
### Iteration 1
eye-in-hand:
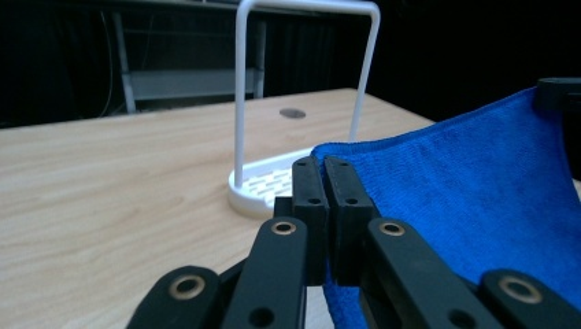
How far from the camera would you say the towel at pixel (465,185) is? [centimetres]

20.5 cm


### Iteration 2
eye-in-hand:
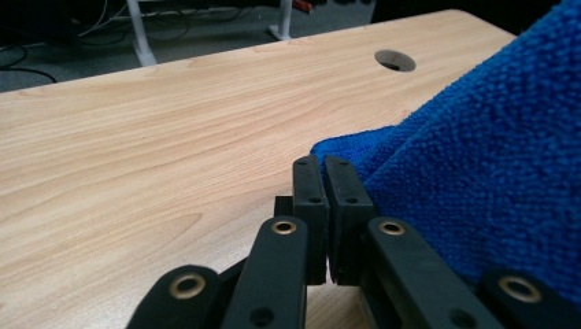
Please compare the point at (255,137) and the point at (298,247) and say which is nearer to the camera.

The point at (298,247)

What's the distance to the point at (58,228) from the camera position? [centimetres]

16.7 cm

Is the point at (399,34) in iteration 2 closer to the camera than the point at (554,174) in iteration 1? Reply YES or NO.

NO

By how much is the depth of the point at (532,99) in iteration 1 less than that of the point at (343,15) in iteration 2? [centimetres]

186.8 cm

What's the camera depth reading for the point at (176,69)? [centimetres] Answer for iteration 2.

28.4 cm

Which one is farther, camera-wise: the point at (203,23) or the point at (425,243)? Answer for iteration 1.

The point at (203,23)

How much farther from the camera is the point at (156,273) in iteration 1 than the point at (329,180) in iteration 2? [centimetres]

13.6 cm

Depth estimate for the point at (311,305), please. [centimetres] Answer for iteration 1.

22.3 cm

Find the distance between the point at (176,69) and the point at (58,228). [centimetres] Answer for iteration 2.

17.4 cm

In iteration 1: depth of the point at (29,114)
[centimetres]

139.8 cm

